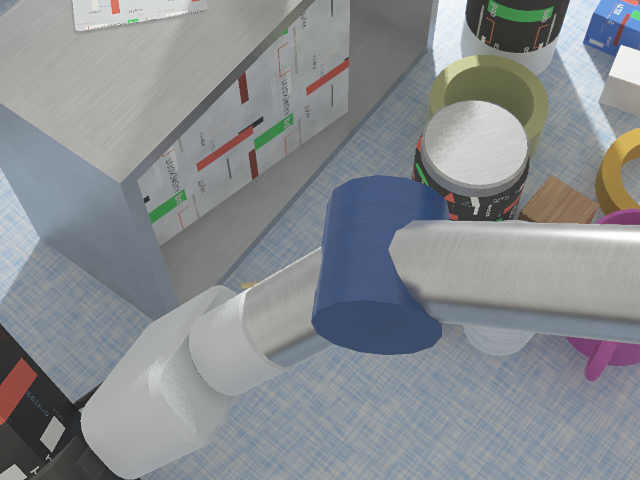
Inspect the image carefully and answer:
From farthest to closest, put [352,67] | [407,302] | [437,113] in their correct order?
[352,67]
[437,113]
[407,302]

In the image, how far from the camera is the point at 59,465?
47.1 cm

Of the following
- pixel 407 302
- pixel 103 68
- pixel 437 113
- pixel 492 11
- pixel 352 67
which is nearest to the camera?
pixel 407 302

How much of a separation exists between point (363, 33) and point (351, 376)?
337 millimetres

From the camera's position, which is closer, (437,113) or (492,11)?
(437,113)

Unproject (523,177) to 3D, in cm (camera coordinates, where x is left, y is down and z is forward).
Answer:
(-14.4, -4.4, 66.3)

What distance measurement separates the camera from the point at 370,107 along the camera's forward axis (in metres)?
0.832

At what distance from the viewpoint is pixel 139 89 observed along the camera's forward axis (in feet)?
1.892

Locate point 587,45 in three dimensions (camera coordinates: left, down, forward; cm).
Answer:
(-25.2, -18.3, 87.9)

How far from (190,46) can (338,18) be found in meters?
0.162

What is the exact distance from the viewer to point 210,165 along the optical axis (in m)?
0.733

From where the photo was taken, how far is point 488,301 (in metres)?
0.382

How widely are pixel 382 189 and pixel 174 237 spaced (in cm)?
37.0

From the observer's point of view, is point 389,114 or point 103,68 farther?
point 389,114

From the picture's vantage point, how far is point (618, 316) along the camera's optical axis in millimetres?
347

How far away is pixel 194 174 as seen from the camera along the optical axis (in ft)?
2.381

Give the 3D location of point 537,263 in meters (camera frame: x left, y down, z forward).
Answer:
(-0.085, 0.009, 0.367)

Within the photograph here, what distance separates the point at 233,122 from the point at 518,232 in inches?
14.67

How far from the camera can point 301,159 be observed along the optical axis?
80.6cm

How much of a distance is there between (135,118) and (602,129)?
451 mm

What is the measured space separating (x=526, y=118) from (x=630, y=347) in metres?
0.231

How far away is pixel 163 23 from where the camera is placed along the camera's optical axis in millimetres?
603
